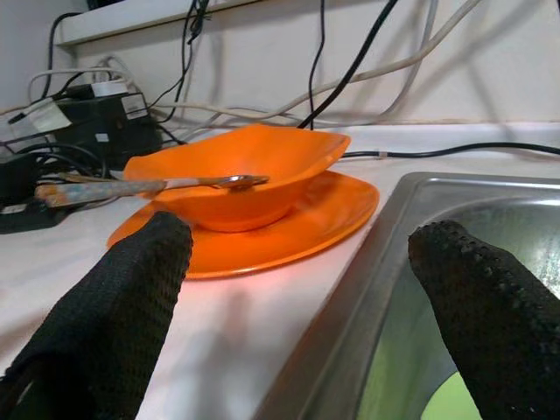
**Please report the distance between the lens and the plate near 262,236. Give it in cm.**
28.6 centimeters

**Could you estimate how far the spot at pixel 454,108 is from the camera in cm?**
39.9 centimeters

**Give me the range from the camera to the spot at pixel 434,215. Give it in cm.**
29.4 centimeters

**What depth would a depth sensor at the camera report for the spot at pixel 35,363 in cm?**
5.2 centimeters

